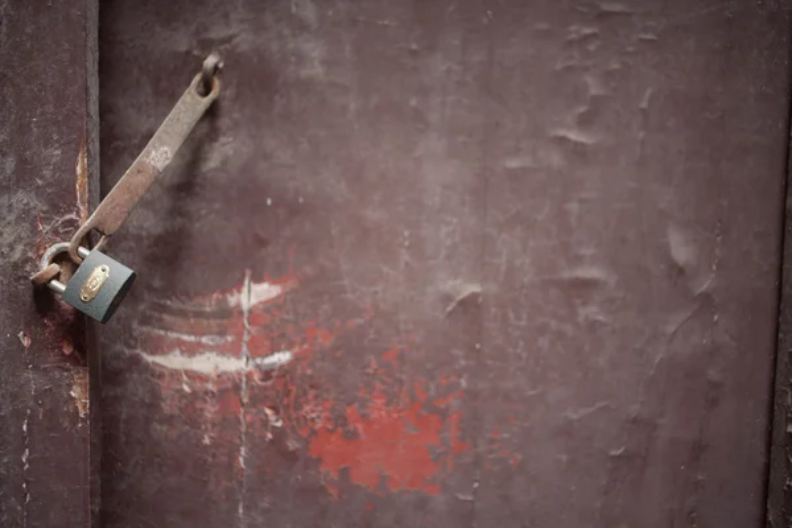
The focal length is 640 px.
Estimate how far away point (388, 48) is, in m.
0.59
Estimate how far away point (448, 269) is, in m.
0.60
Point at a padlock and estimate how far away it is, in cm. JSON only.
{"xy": [93, 283], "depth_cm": 49.9}
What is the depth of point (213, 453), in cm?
60.1
